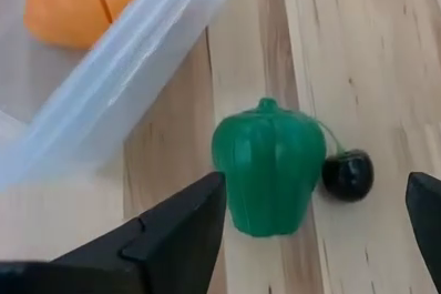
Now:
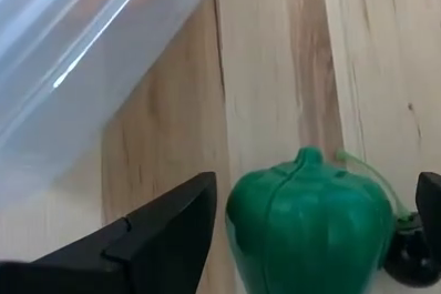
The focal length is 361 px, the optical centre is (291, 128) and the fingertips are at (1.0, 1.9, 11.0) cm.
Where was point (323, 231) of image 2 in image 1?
[272, 146]
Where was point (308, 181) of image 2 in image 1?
[263, 113]
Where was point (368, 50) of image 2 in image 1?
[318, 40]
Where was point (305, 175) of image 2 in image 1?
[262, 110]
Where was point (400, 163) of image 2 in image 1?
[343, 122]
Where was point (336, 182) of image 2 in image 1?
[283, 114]
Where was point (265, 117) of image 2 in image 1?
[241, 91]
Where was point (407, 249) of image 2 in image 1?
[341, 172]
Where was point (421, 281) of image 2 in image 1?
[354, 197]
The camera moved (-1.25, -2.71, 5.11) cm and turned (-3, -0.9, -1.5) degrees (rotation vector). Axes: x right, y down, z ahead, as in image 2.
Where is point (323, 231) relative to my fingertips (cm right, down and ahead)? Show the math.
In image 1: (272, 146)
Lens distortion: small
With the camera's turn undone = (272, 146) rotated by (3, 0.9, 1.5) degrees = (277, 127)
Parallax in y = 127 - 231 = -104 px
Pixels from centre = 127 - 128 = -1 px
Depth = (focal length * move down - pixels from centre * move ahead) / parallax = (361 * (-2.71) - (-1) * 5.11) / (-104) = (-978.31 - (-5.11)) / (-104) = -973.2 / (-104) = 9.4 cm
Right of the camera = (x - centre x) * depth / focal length = (323 - 291) * 9.4 / 361 = 0.8 cm
Down from the camera = (y - centre y) * depth / focal length = (231 - 128) * 9.4 / 361 = 2.7 cm
Offset = (right, down, depth) - fingertips = (0.8, 2.7, 9.4) - (1.0, 1.9, 11.0) = (-0.2, 0.8, -1.6) cm
Would the fingertips close on that exact spot? yes
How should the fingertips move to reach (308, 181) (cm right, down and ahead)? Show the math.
In image 1: (263, 113)
Lens distortion: small
With the camera's turn undone = (263, 113) rotated by (3, 0.9, 1.5) degrees = (269, 93)
Parallax in y = 93 - 181 = -88 px
Pixels from centre = 93 - 128 = -35 px
Depth = (focal length * move down - pixels from centre * move ahead) / parallax = (361 * (-2.71) - (-35) * 5.11) / (-88) = (-978.31 - (-178.85)) / (-88) = -799.46 / (-88) = 9.1 cm
Right of the camera = (x - centre x) * depth / focal length = (308 - 291) * 9.1 / 361 = 0.4 cm
Down from the camera = (y - centre y) * depth / focal length = (181 - 128) * 9.1 / 361 = 1.3 cm
Offset = (right, down, depth) - fingertips = (0.4, 1.3, 9.1) - (1.0, 1.9, 11.0) = (-0.6, -0.6, -1.9) cm
Would the fingertips close on that exact spot? maybe
